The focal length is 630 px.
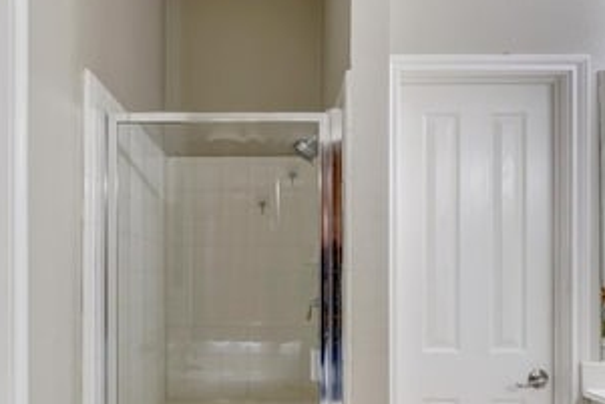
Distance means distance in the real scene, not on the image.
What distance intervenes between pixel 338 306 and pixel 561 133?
1131 mm

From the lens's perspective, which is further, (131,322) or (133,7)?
(133,7)

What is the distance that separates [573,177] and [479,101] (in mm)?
456

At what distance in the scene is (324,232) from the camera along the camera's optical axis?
82.7 inches

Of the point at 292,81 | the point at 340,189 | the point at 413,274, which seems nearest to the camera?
the point at 340,189

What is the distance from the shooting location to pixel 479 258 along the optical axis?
249 centimetres

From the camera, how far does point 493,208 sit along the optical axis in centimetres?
251

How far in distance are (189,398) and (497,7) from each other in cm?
199

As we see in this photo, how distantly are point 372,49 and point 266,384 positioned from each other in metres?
1.40

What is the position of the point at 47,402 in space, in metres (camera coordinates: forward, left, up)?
(1.57, 0.67, -0.53)

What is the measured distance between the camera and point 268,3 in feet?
11.6

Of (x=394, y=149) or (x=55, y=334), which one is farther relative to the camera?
(x=394, y=149)

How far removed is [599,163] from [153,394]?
1939mm

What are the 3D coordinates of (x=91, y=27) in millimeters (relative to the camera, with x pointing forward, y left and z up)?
(2063, 684, 554)

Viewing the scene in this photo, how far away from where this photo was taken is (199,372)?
267 cm

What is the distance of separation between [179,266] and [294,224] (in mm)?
538

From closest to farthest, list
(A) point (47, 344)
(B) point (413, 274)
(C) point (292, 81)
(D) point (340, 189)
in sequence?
(A) point (47, 344), (D) point (340, 189), (B) point (413, 274), (C) point (292, 81)

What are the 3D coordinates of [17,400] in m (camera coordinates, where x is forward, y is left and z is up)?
(1.33, 0.64, -0.45)

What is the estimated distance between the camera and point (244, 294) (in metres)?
2.60

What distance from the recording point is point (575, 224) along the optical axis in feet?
7.91

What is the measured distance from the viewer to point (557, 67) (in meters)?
2.48

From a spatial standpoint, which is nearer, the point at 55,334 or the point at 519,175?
the point at 55,334

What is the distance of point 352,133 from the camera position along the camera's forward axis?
208cm
